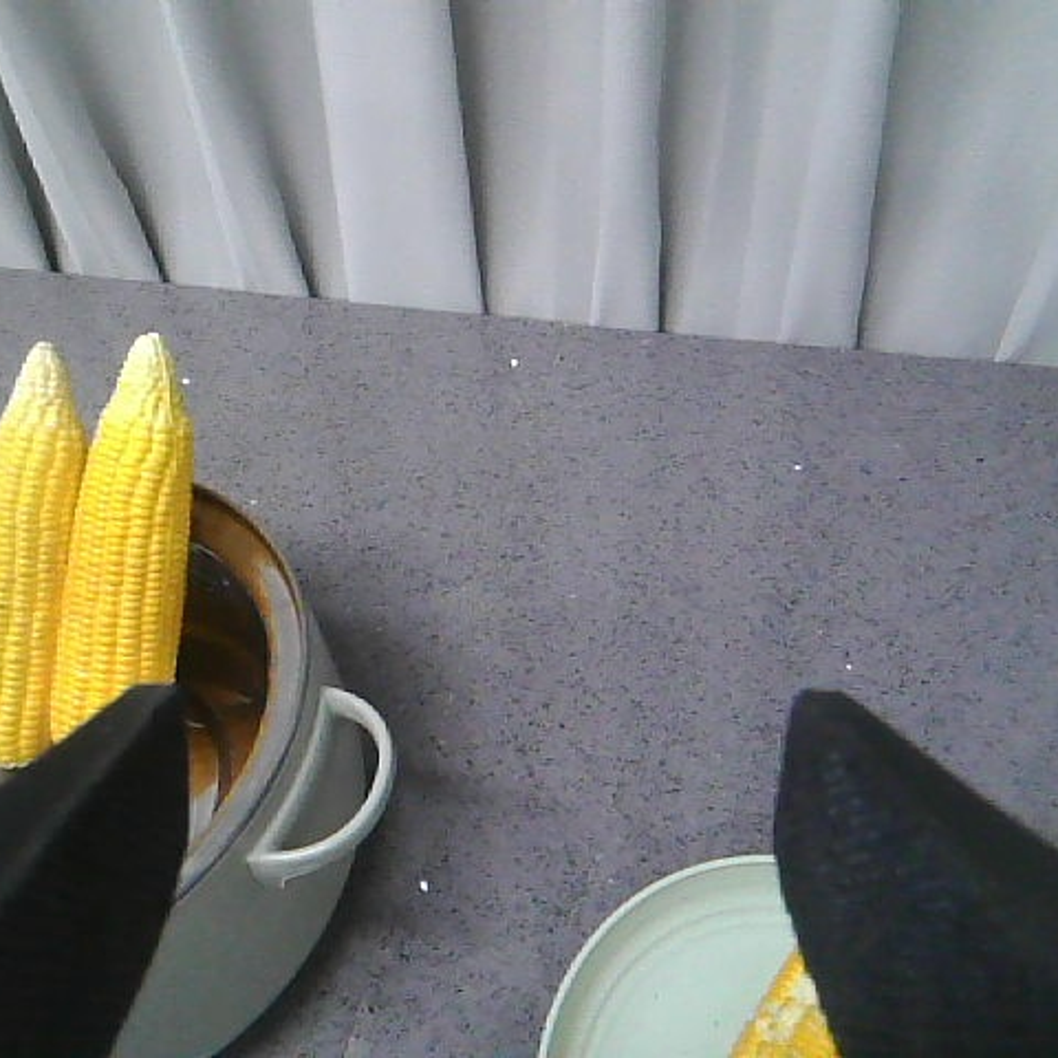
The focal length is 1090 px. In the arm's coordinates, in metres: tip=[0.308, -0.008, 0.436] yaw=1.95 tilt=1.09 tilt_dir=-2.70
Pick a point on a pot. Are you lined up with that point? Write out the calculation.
Pot: pixel (285, 805)
Where the gripper would land if lowered straight down: below the image
Gap right in the image ≈ -0.098 m
Gap up in the image ≈ 0.112 m
Image right, in the arm's axes = (cos(yaw), sin(yaw)) = (cos(1.95), sin(1.95)) = (-0.370, 0.929)
Image up, in the arm's axes = (-sin(yaw), cos(yaw)) = (-0.929, -0.370)
Move = gap right × image right + gap up × image up = -0.098 × (-0.370, 0.929) + 0.112 × (-0.929, -0.370) = (-0.068, -0.132) m
Target = tip + move = (0.308, -0.008) + (-0.068, -0.132) = (0.240, -0.140) m
Length of the move = √((-0.068)² + (-0.132)²) = 0.148 m
Lined up (within 0.02 m)? 0.148 ≥ 0.02, so no
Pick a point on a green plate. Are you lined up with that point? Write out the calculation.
Green plate: pixel (673, 975)
Where the gripper would land if lowered straight down: below the image
Gap right in the image ≈ 0.035 m
Gap up in the image ≈ 0.086 m
Image right, in the arm's axes = (cos(yaw), sin(yaw)) = (cos(1.95), sin(1.95)) = (-0.370, 0.929)
Image up, in the arm's axes = (-sin(yaw), cos(yaw)) = (-0.929, -0.370)
Move = gap right × image right + gap up × image up = 0.035 × (-0.370, 0.929) + 0.086 × (-0.929, -0.370) = (-0.093, 0.001) m
Target = tip + move = (0.308, -0.008) + (-0.093, 0.001) = (0.215, -0.007) m
Length of the move = √((-0.093)² + 0.001²) = 0.093 m
Lined up (within 0.02 m)? 0.093 ≥ 0.02, so no
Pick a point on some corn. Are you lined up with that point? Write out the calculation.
Corn: pixel (16, 549)
Where the gripper would land if lowered straight down: below the image
Gap right in the image ≈ -0.217 m
Gap up in the image ≈ 0.218 m
Image right, in the arm's axes = (cos(yaw), sin(yaw)) = (cos(1.95), sin(1.95)) = (-0.370, 0.929)
Image up, in the arm's axes = (-sin(yaw), cos(yaw)) = (-0.929, -0.370)
Move = gap right × image right + gap up × image up = -0.217 × (-0.370, 0.929) + 0.218 × (-0.929, -0.370) = (-0.122, -0.282) m
Target = tip + move = (0.308, -0.008) + (-0.122, -0.282) = (0.186, -0.290) m
Length of the move = √((-0.122)² + (-0.282)²) = 0.307 m
Lined up (within 0.02 m)? 0.307 ≥ 0.02, so no
